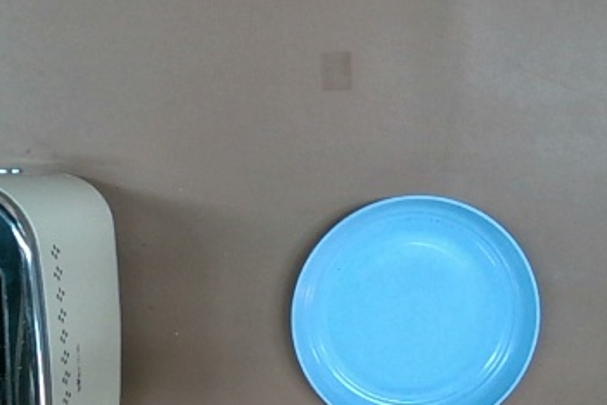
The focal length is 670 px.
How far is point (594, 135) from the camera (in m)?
0.534
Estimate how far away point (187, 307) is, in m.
0.557
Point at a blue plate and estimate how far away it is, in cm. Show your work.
Location: (417, 293)
Edge pixels: (293, 316), (538, 316)
Size in pixels = 538 − 293 = 245 px
Real size ≈ 19.7 cm
Depth = focal length × real size ÷ size in pixels = 670 × 19.7 ÷ 245 = 53.9 cm
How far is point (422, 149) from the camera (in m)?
0.536
